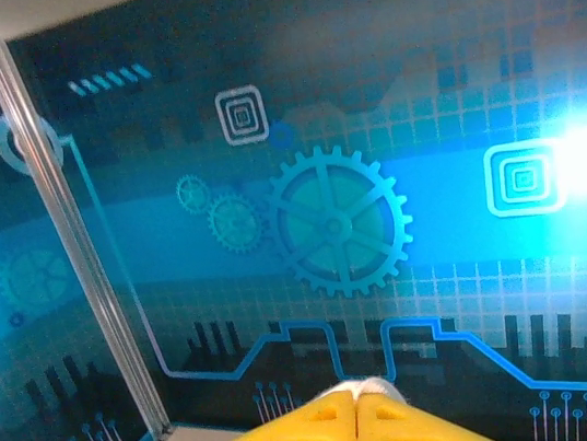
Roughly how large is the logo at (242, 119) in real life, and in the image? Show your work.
Physical span ≈ 9.1 cm
Endpoints: (235, 89), (248, 142)
Span in the image = sqrt((248 - 235)^2 + (142 - 89)^2) = 55 px
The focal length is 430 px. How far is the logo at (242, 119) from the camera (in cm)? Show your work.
Depth = focal length * physical span / span in the image = 430 * 9.1 / 55 = 71.1 cm
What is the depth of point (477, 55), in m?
0.610
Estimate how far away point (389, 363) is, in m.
0.862
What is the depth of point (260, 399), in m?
1.010
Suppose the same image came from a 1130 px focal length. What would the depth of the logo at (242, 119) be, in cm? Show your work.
Depth = focal length * physical span / span in the image = 1130 * 9.1 / 55 = 187.0 cm
